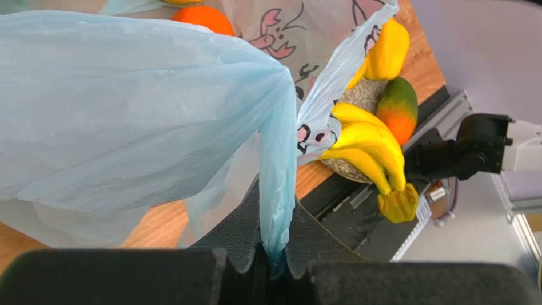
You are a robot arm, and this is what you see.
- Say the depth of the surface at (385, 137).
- Roughly 47.0 centimetres from the viewpoint.
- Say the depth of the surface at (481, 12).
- Roughly 73.6 centimetres from the viewpoint.
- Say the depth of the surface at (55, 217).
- Roughly 29.1 centimetres from the viewpoint.
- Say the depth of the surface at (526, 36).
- Roughly 71.3 centimetres from the viewpoint.
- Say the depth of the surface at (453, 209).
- Roughly 68.3 centimetres from the viewpoint.
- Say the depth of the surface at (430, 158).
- Roughly 59.9 centimetres from the viewpoint.
